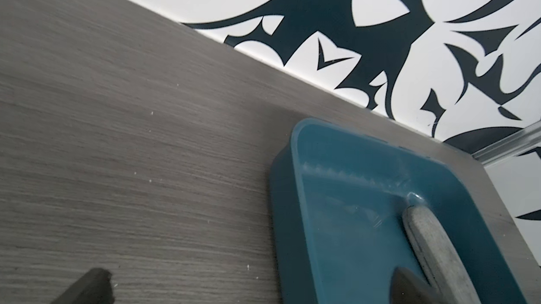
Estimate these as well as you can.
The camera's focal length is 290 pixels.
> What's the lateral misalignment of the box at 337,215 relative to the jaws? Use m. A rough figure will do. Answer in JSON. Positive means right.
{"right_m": 0.12}
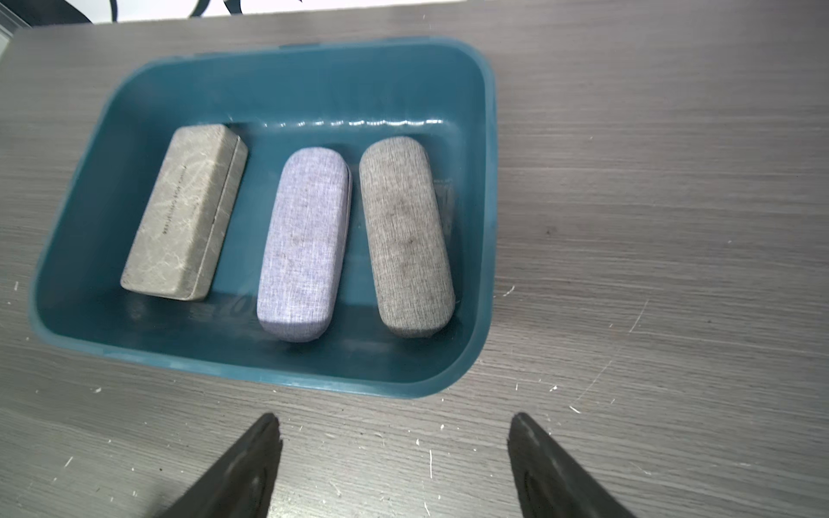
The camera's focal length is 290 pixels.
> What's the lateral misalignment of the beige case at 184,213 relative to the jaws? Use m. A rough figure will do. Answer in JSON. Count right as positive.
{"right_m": -0.19}
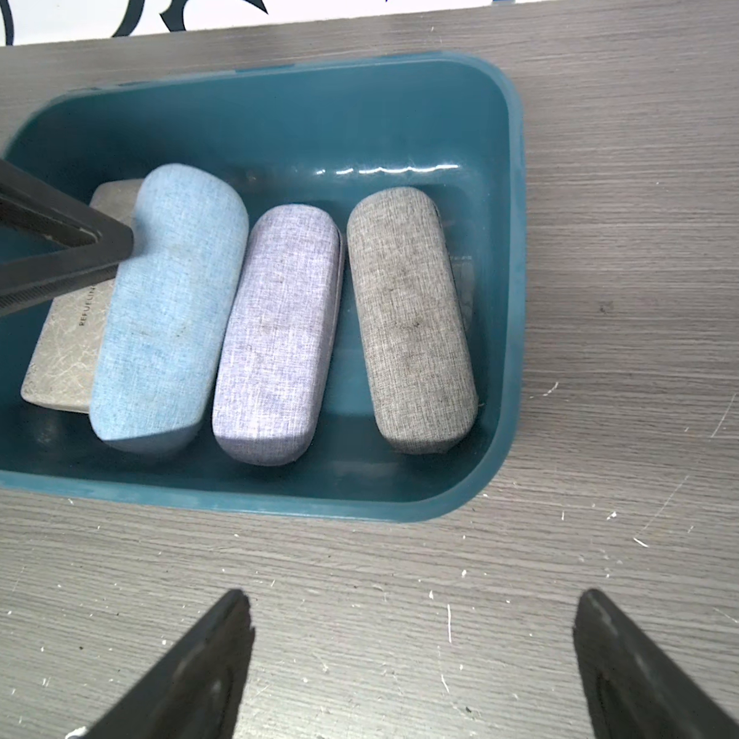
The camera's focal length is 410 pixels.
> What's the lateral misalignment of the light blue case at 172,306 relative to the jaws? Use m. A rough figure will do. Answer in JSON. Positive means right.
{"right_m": -0.15}
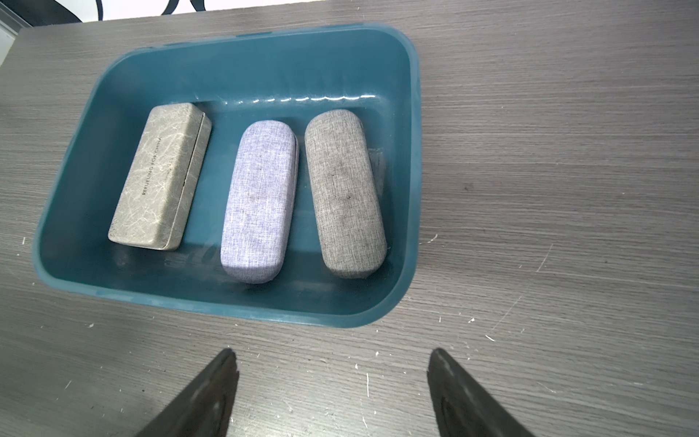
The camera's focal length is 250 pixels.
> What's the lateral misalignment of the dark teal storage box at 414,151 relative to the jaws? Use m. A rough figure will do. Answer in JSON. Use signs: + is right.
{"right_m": 0.05}
